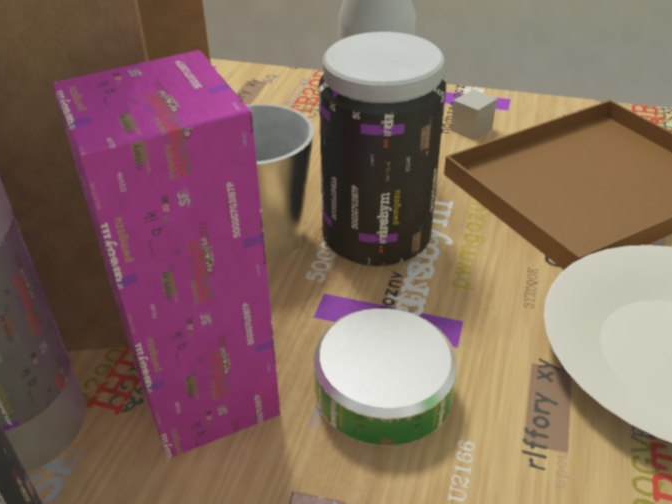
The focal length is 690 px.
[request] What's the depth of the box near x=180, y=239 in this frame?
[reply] 0.310 m
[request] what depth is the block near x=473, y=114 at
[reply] 0.649 m
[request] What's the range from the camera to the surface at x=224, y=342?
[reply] 0.362 m
